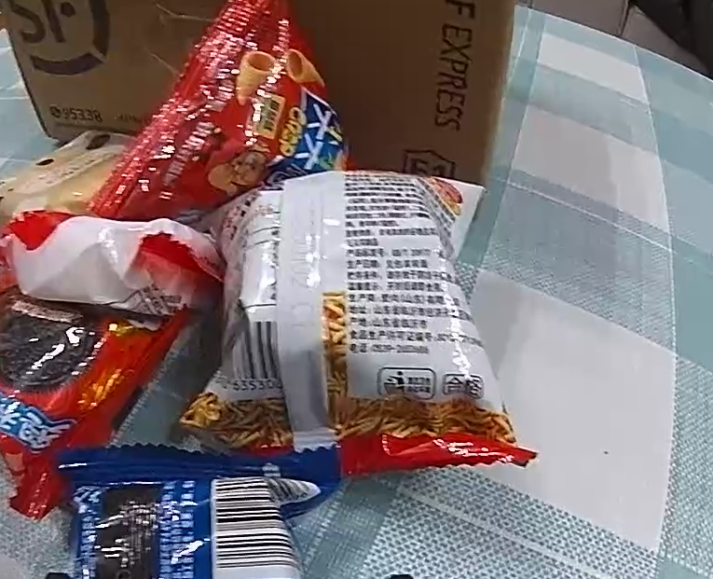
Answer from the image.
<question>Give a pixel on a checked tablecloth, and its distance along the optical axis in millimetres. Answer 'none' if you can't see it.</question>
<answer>(668,268), 214 mm</answer>
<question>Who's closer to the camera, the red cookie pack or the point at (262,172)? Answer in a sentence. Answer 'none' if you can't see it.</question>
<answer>Between the red cookie pack and the point at (262,172), the lens is nearest to the red cookie pack.</answer>
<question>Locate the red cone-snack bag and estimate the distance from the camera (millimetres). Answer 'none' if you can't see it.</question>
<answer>(230,90), 148 mm</answer>
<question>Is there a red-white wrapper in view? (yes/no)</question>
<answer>yes</answer>
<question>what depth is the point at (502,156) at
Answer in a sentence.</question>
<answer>Along the camera's viewing axis, the point at (502,156) is 254 mm out.</answer>
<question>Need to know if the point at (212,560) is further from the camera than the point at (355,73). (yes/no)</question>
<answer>no</answer>
